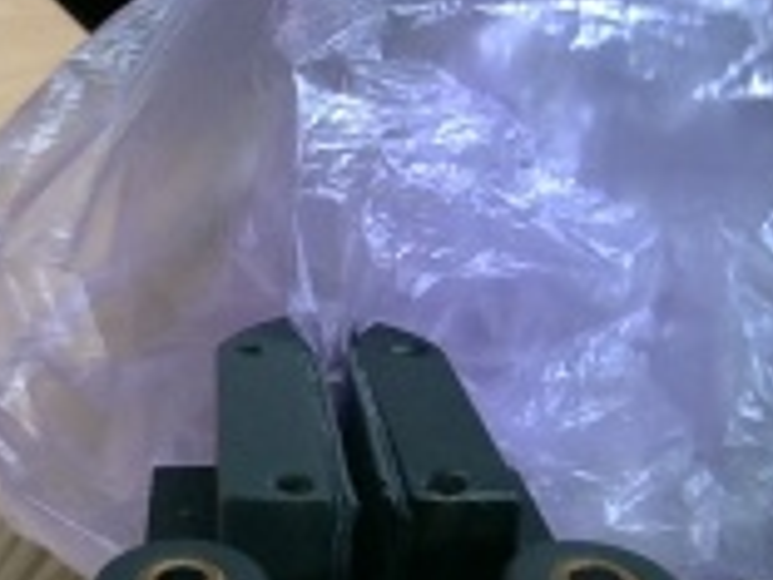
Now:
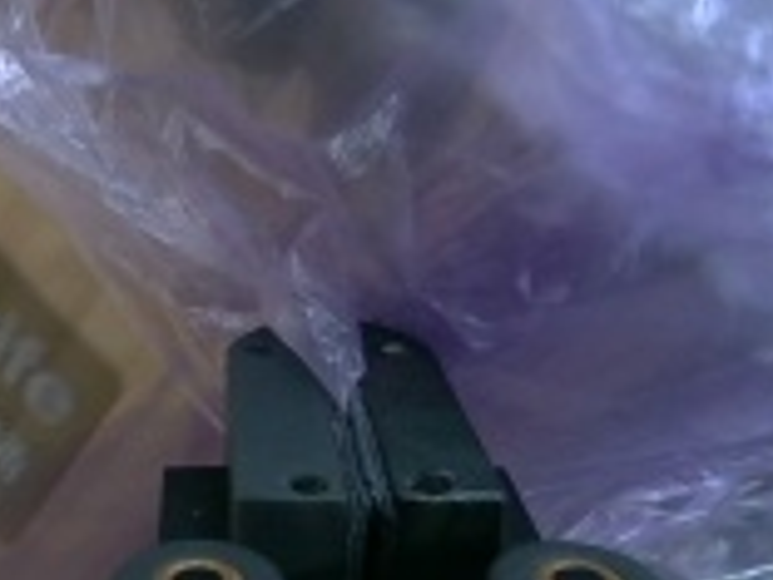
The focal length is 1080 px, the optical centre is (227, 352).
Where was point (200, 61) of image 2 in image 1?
hidden
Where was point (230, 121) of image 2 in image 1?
out of view
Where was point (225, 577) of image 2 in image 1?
on the gripper
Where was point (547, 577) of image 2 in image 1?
on the gripper
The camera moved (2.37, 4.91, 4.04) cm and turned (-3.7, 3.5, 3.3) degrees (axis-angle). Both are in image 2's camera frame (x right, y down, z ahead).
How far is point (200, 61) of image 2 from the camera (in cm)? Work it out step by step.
Same point in image 1: hidden, so can't triangulate
Depth by eye ≈ 10.1 cm
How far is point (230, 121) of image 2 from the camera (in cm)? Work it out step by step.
Same point in image 1: out of view, so can't triangulate
Depth by eye ≈ 10.3 cm
